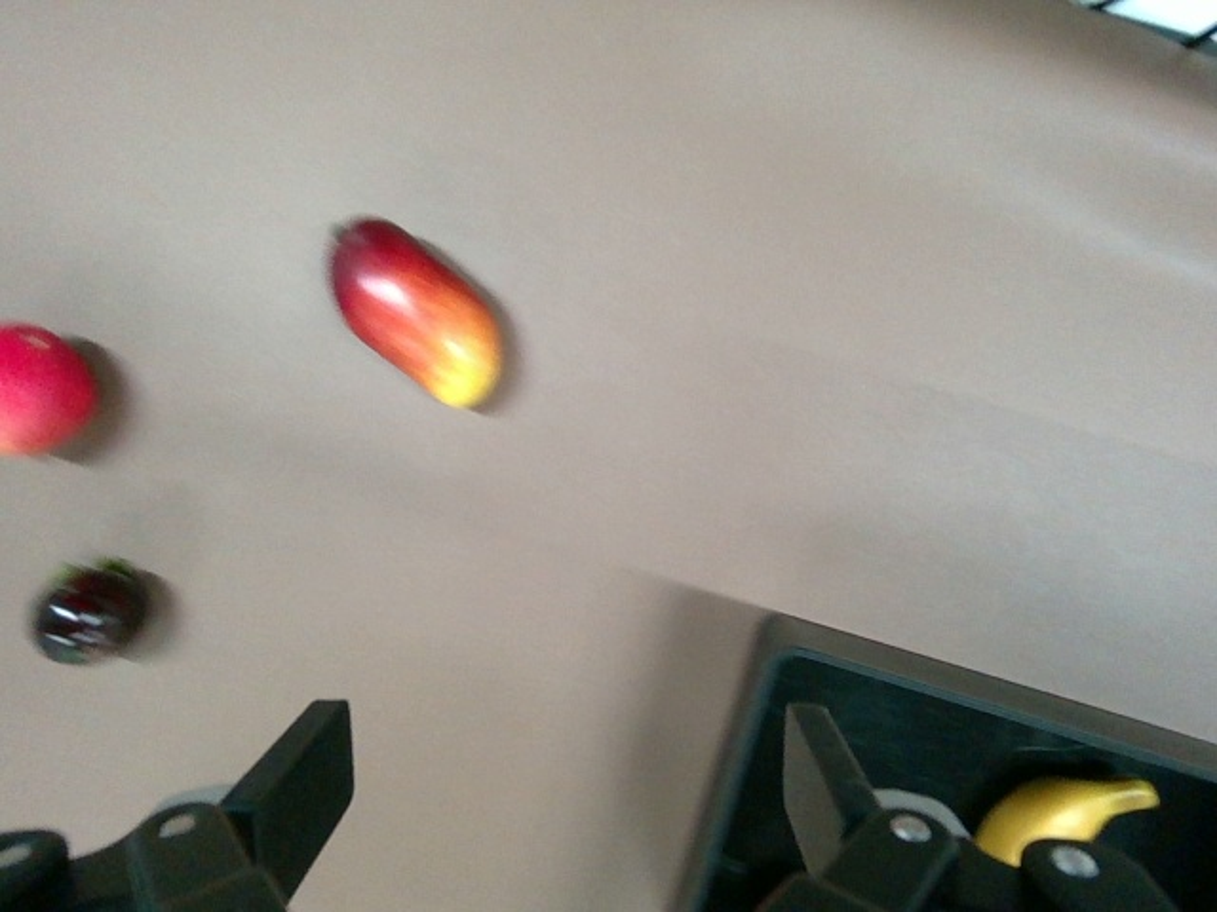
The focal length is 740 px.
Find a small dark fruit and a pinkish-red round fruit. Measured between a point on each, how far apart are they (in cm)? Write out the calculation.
Small dark fruit: pixel (90, 610), depth ≈ 44.0 cm
Pinkish-red round fruit: pixel (38, 388), depth ≈ 42.4 cm
Offset across the image ≈ 13.4 cm
Depth offset = 44.0 − 42.4 = 1.6 cm
Straight-line distance = √(offset across the image² + depth offset²) = √(13.4² + 1.6²) = 13.5 cm
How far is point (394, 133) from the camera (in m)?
0.446
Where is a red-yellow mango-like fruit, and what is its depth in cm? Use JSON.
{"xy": [415, 310], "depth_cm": 39.8}
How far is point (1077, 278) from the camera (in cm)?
41.5
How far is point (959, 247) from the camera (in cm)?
42.0
